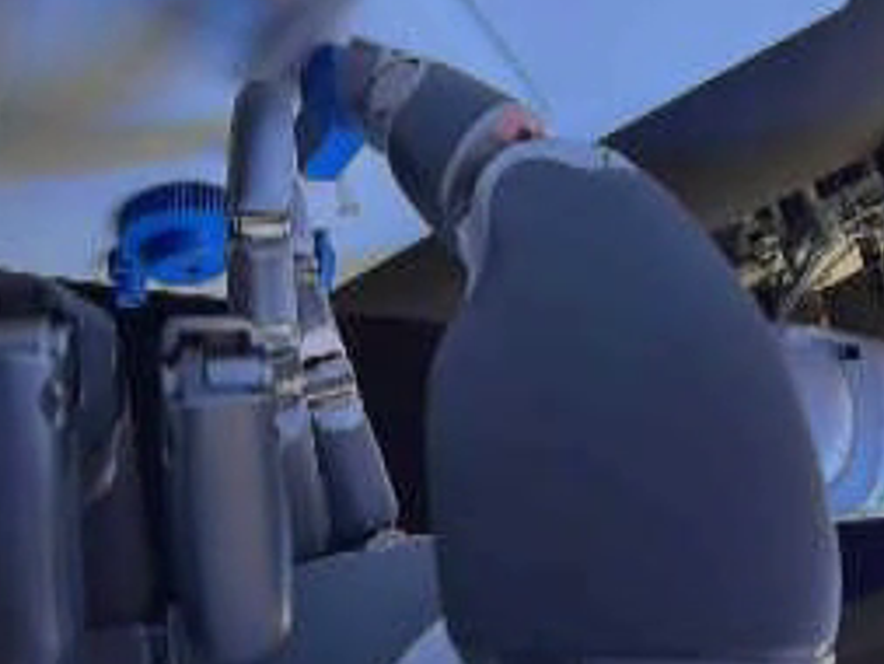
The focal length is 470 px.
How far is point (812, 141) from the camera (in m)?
0.330
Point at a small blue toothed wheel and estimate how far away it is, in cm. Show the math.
Position in the image: (165, 235)
Edge pixels: (167, 183), (167, 281)
Span in pixels = 281 - 183 = 98 px
Physical span ≈ 3.9 cm
Distance from the camera = focal length · physical span / span in pixels = 470 · 3.9 / 98 = 18.7 cm
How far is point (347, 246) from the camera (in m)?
0.278
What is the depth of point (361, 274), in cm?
33.2
